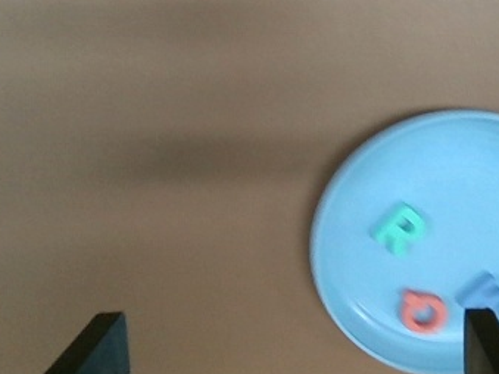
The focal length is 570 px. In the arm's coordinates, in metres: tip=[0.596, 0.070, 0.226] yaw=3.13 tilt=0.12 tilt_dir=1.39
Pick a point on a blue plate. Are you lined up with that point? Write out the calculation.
Blue plate: pixel (459, 211)
Going straight down, the gripper lands at: (322, 120)
Offset right in the image ≈ 0.095 m
Offset up in the image ≈ -0.065 m
Image right, in the arm's axes = (cos(yaw), sin(yaw)) = (cos(3.13), sin(3.13)) = (-1.000, 0.012)
Image up, in the arm's axes = (-sin(yaw), cos(yaw)) = (-0.012, -1.000)
Move = offset right * image right + offset up * image up = 0.095 * (-1.000, 0.012) + (-0.065) * (-0.012, -1.000) = (-0.094, 0.066) m
New position = tip + move = (0.596, 0.070) + (-0.094, 0.066) = (0.502, 0.136) m
Distance to move = sqrt((-0.094)^2 + 0.066^2) = 0.115 m
Lined up (within 0.02 m)? 0.115 >= 0.02, so no
